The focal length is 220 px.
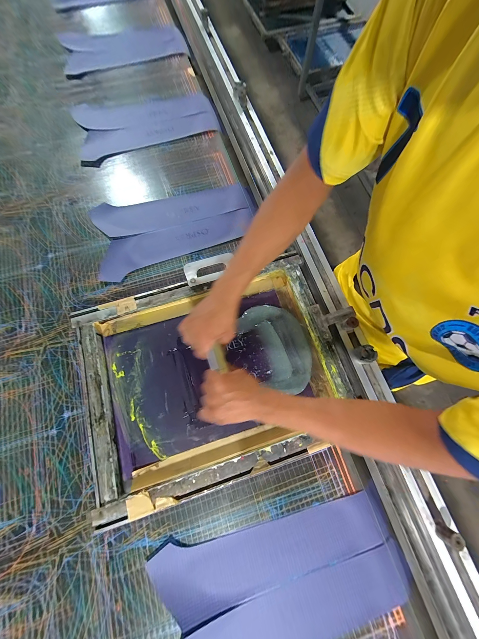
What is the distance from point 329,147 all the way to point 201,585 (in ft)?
2.309

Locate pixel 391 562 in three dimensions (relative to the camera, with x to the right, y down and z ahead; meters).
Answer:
(0.278, 0.444, 0.400)

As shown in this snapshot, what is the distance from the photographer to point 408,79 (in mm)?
182

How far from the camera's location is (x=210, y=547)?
1.315 ft

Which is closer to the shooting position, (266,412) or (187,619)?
(266,412)

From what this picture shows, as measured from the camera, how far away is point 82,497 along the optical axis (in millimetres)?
422

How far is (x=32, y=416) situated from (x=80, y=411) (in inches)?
3.79

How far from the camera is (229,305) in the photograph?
0.378 meters

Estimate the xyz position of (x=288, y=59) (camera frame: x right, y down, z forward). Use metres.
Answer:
(0.394, -2.092, 1.763)

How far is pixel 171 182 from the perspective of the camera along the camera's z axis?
622 mm

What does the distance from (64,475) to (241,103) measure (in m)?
1.063

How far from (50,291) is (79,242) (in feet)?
0.477

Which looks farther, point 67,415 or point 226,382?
point 67,415

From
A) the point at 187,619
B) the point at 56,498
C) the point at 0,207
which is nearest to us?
the point at 187,619

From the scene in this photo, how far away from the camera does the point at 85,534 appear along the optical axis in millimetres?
406

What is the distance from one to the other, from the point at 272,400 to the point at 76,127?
3.109ft

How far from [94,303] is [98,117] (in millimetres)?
587

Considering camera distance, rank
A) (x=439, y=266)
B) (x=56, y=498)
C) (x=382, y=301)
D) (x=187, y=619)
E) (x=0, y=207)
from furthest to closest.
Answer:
(x=0, y=207) > (x=56, y=498) > (x=187, y=619) > (x=382, y=301) > (x=439, y=266)

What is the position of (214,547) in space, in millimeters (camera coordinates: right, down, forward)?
(-46, 417, 401)

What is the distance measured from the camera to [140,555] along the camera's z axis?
398 millimetres

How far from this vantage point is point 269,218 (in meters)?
0.344

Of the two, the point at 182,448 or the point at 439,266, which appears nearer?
the point at 439,266

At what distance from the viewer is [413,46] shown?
169mm
